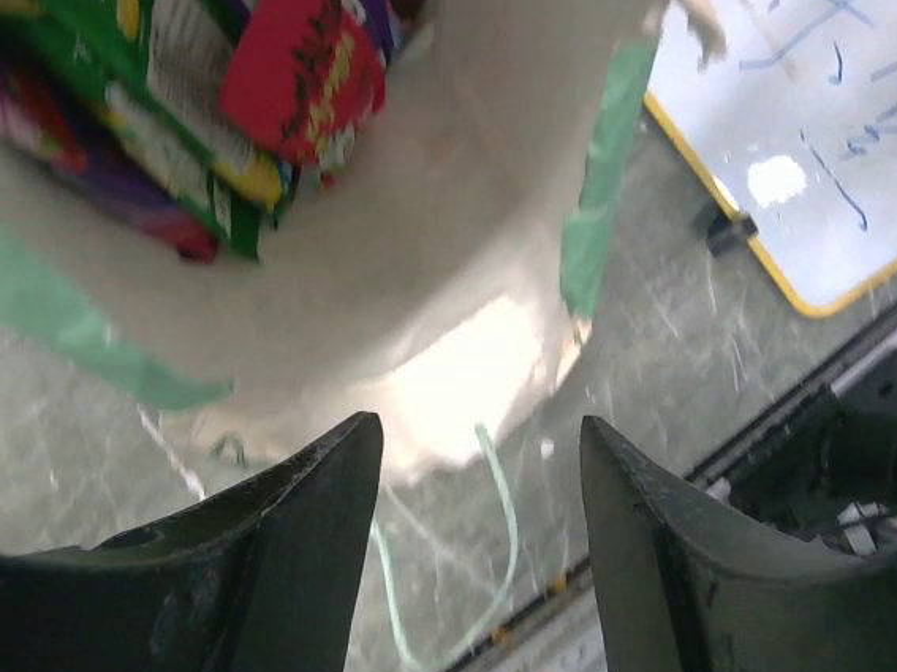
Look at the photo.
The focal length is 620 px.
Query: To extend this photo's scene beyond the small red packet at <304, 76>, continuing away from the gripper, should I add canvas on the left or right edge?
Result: left
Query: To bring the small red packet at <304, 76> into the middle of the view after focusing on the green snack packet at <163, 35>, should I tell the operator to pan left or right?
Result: right
